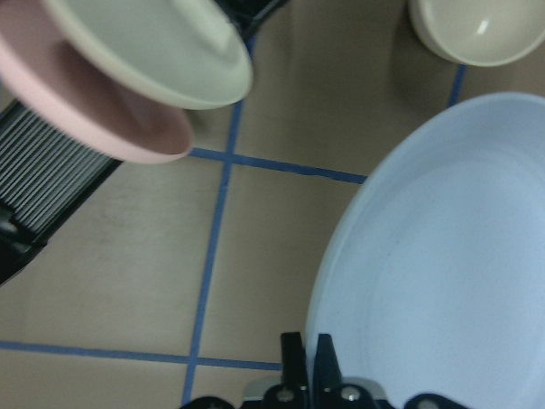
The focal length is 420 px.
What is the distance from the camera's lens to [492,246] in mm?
202

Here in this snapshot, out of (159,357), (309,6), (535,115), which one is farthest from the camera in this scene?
(159,357)

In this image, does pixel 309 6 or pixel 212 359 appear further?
pixel 212 359

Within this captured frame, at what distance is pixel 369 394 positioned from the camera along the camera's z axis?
0.11m

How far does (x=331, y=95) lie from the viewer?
45.4 centimetres

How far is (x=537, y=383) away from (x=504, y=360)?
0.088 feet

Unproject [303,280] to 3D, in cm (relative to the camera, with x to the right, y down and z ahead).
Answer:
(3.6, 8.8, 48.3)

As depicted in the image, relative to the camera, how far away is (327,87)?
0.45 m

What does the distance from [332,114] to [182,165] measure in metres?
0.17

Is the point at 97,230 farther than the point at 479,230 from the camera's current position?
Yes

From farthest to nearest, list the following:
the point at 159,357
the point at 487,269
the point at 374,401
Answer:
the point at 159,357 → the point at 487,269 → the point at 374,401

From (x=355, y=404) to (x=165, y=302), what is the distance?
385mm

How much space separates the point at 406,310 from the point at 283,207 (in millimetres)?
276

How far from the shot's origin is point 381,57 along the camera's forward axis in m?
0.46

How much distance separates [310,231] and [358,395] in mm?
364

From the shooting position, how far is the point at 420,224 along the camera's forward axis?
19.4 cm

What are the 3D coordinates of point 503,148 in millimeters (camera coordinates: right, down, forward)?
(105, -25, 191)

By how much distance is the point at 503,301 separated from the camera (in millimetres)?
208

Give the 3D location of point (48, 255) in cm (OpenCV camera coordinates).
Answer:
(-23.4, 5.3, 43.7)

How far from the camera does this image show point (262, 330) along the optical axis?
484 mm

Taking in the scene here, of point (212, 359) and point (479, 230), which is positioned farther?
point (212, 359)

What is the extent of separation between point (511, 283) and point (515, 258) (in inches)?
0.49

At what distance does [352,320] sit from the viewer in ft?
0.61
